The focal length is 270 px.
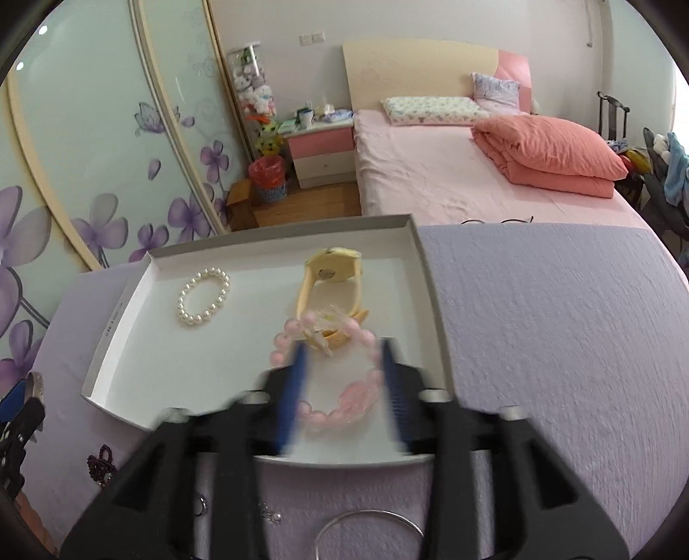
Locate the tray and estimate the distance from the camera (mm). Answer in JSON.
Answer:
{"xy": [128, 301], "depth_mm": 240}

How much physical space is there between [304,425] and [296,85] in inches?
82.74

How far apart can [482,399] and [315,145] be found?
1.79 meters

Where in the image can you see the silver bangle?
(366, 530)

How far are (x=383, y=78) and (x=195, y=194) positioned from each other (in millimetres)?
1476

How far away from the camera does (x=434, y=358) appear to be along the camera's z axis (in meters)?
0.17

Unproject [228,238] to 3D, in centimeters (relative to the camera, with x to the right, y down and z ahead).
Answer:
(-12.7, -4.6, 27.0)

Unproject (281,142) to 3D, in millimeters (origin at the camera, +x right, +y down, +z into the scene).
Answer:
(-454, -1000, 1717)

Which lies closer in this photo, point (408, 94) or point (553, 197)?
point (553, 197)

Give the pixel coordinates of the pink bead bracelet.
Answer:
[335, 413]

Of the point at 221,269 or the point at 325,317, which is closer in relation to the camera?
the point at 325,317

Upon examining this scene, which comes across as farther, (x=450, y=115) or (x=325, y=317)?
(x=450, y=115)

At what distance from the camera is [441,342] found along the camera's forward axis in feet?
0.53

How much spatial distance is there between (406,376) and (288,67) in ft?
6.98

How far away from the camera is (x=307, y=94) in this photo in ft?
5.32

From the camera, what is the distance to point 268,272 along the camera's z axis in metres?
0.26

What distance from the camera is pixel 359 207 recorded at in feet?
5.26

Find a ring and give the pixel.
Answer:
(200,504)

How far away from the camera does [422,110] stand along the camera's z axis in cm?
130.7

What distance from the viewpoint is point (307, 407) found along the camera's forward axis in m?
0.16

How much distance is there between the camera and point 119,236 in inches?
29.52
